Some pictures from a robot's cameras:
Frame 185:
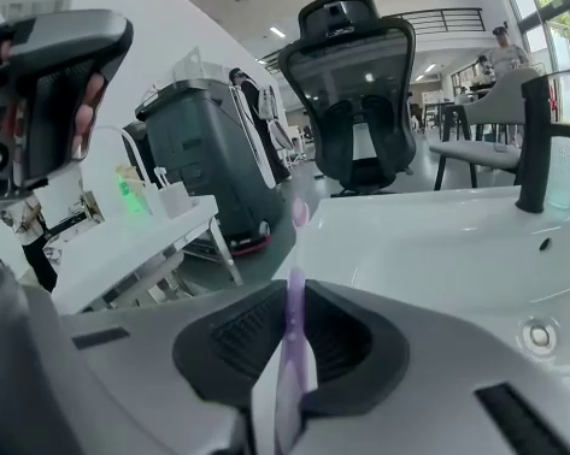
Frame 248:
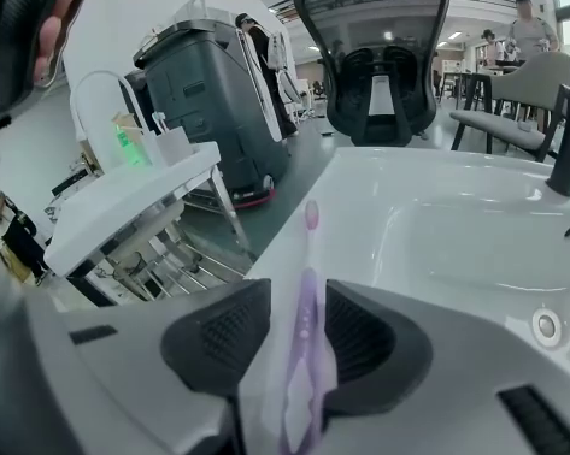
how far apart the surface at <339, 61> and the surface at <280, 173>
30.6in.
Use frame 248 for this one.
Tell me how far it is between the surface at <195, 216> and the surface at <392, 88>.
56.0in.
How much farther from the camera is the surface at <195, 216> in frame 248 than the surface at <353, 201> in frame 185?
39.9in.
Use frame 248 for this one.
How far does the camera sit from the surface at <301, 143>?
72.1in.
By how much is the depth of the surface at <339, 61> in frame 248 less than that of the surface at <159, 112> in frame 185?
11.1in.
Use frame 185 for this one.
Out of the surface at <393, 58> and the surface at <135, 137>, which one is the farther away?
The surface at <135, 137>.
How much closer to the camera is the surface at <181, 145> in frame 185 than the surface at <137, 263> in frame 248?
5.7in.
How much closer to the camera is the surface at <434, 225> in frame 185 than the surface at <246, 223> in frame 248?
30.7in.
